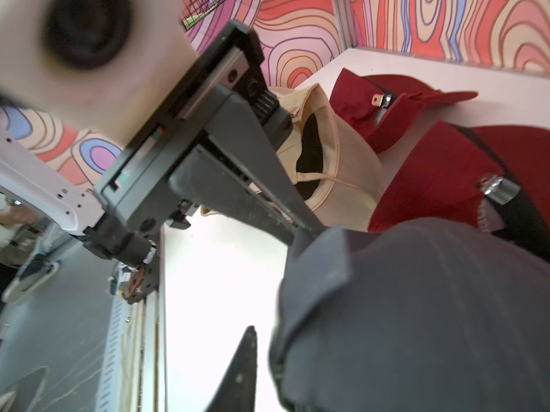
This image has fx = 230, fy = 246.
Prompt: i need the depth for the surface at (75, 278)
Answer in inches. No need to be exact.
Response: It's about 24 inches away.

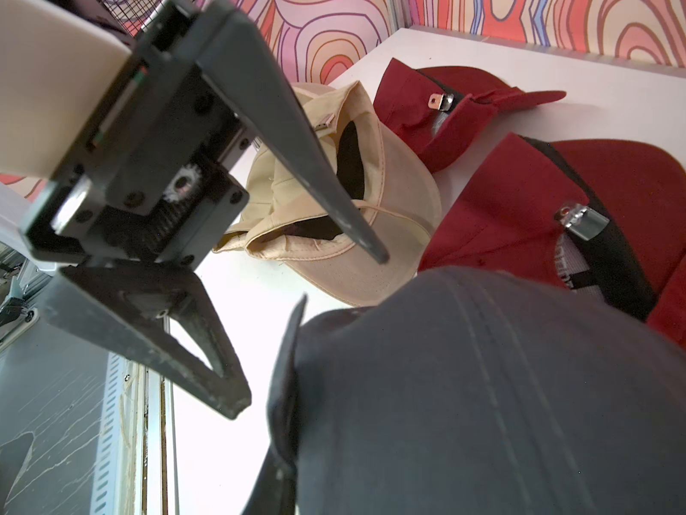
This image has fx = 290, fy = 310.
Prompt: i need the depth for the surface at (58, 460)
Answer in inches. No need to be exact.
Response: It's about 15 inches away.

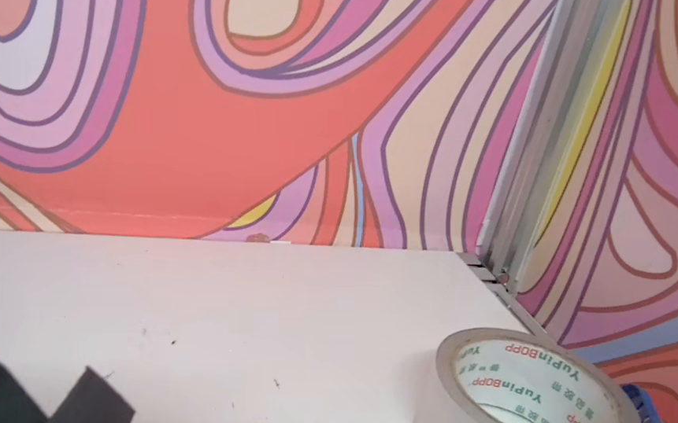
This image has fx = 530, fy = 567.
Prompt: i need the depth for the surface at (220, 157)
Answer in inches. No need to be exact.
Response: It's about 19 inches away.

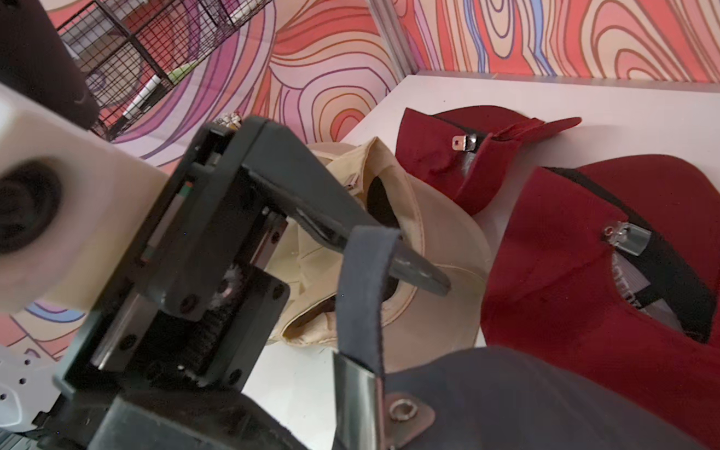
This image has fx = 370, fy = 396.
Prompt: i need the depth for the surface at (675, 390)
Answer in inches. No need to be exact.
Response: It's about 8 inches away.

